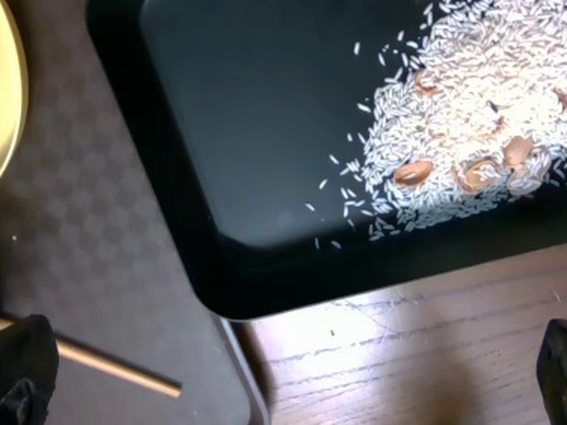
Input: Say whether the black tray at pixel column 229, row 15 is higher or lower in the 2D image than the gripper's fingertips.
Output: higher
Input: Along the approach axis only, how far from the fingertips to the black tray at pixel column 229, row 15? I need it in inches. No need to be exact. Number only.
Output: 8
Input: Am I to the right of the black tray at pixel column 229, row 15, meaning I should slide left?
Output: yes
